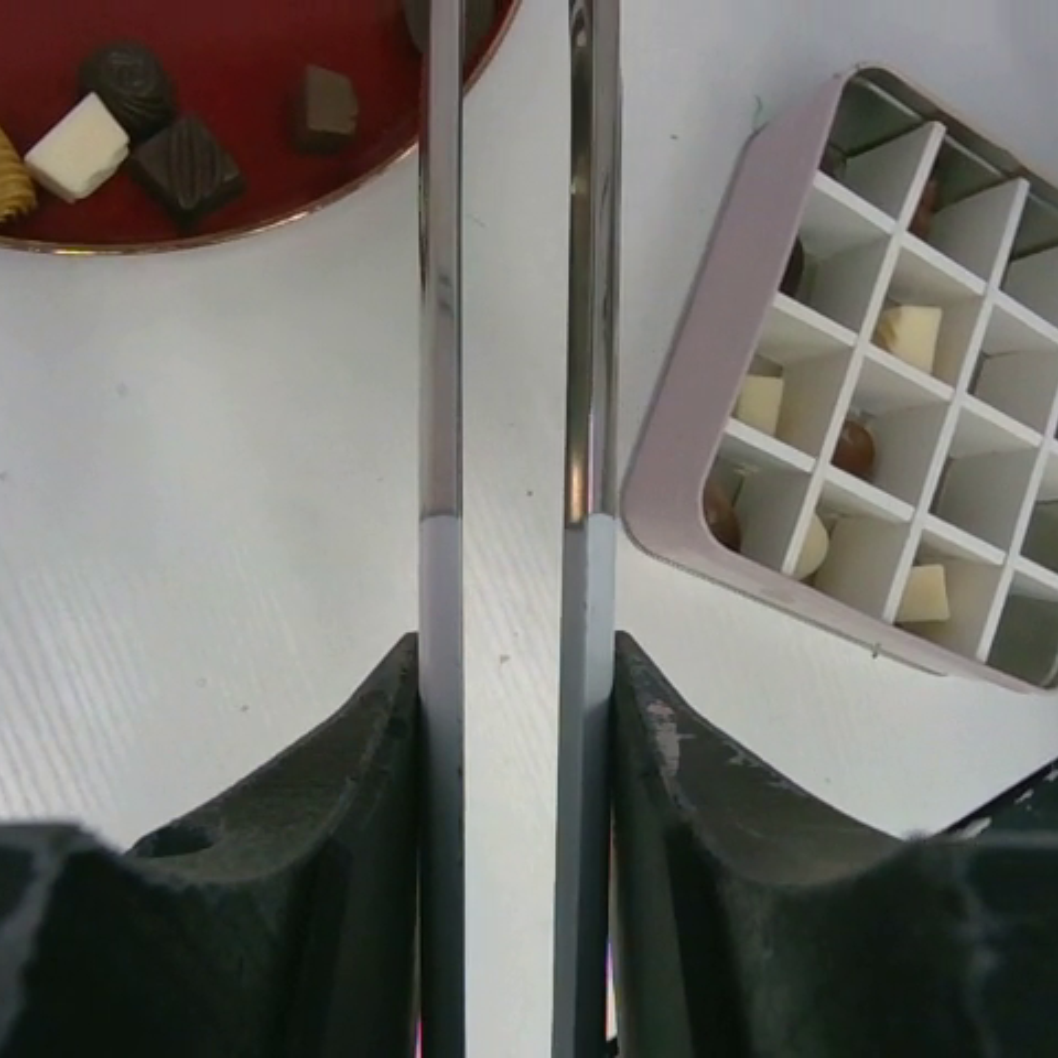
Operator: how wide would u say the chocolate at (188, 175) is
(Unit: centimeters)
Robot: about 2.6 centimeters
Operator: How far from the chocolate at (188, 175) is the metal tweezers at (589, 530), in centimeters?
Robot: about 23.4 centimeters
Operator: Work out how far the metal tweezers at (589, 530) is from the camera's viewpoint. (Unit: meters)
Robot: about 0.111 meters
